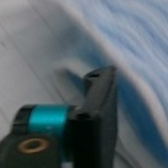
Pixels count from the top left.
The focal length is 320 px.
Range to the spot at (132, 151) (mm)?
approximately 107 millimeters

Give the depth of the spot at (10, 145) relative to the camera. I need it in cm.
approximately 7.1 centimeters

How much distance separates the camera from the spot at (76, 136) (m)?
approximately 0.073 meters

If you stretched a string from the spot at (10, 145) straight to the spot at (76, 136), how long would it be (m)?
approximately 0.014 meters

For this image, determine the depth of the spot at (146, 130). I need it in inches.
approximately 4.3 inches

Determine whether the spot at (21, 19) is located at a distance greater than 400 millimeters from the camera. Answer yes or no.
no

